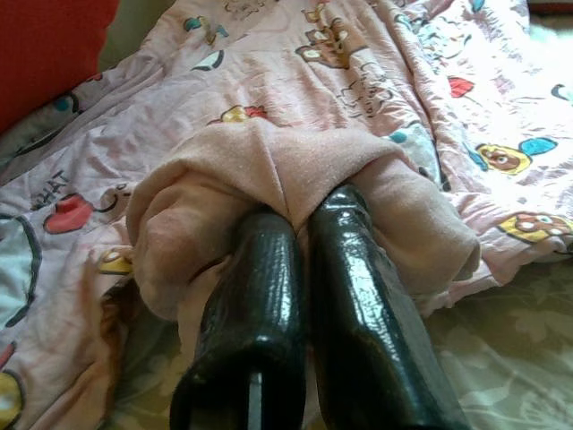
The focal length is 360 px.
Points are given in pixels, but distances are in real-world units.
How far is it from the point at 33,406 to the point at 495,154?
62.1 centimetres

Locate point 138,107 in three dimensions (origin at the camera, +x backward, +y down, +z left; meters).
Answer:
(-0.578, -0.167, 0.233)

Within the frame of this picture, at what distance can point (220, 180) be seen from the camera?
3.86 inches

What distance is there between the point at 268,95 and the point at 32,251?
17.06 inches

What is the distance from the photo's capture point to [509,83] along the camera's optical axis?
62.1cm

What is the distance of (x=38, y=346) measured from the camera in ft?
1.109

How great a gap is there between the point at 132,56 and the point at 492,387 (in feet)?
2.665

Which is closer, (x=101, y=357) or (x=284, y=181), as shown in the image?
(x=284, y=181)

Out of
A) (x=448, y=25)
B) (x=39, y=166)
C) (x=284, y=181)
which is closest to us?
(x=284, y=181)

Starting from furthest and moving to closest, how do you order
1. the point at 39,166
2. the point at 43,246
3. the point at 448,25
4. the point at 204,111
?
the point at 448,25 > the point at 204,111 > the point at 39,166 > the point at 43,246

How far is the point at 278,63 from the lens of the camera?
731mm

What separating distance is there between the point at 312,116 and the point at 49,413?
1.682 ft

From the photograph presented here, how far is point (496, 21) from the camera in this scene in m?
0.745

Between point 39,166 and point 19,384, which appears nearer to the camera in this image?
point 19,384

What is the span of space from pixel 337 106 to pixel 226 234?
0.569 metres

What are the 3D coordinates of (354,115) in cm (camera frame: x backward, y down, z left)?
(-60.4, -16.3, -12.1)

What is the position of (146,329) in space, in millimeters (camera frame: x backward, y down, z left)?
(-381, 125, 145)

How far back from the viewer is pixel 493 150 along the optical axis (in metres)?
0.525

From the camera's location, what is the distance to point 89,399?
1.036ft

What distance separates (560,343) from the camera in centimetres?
34.0

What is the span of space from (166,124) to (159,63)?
23.1 centimetres

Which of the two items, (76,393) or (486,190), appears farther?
(486,190)

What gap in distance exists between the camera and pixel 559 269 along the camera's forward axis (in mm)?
395
